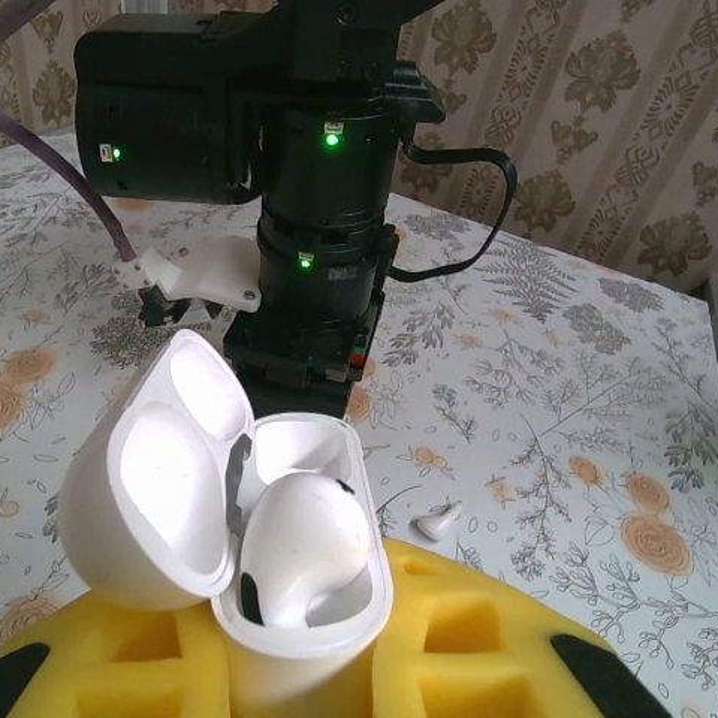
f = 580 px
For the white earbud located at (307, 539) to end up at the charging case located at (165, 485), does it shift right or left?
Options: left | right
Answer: left
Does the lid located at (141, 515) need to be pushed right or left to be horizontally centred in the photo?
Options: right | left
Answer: right
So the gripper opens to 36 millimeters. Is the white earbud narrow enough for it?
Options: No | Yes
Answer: Yes
